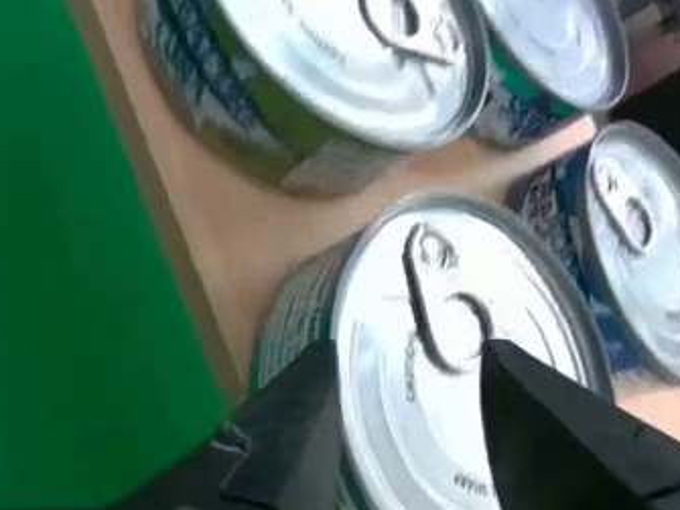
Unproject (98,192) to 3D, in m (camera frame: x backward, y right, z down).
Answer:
(-0.293, -0.105, -0.028)

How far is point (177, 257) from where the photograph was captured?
148 mm

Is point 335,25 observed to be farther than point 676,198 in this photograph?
No

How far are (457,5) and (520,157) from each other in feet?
0.219

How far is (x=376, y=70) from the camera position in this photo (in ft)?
0.488

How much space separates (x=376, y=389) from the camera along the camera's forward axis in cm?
12.0

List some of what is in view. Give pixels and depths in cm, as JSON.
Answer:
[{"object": "silver-lidded can", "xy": [457, 399], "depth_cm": 13.0}]

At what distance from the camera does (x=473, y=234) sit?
0.148 meters

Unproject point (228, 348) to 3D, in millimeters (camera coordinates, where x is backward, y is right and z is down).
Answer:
(-142, -24, 20)

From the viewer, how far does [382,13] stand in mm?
158

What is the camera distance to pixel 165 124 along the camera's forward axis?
14.9 cm

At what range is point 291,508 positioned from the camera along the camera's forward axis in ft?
0.205

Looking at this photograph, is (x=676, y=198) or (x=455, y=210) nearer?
(x=455, y=210)

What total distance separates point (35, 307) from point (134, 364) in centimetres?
4.5

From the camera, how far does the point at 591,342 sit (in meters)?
0.161

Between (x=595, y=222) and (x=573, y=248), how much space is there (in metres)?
0.011

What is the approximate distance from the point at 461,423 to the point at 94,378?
0.606ft

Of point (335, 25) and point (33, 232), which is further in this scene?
point (33, 232)
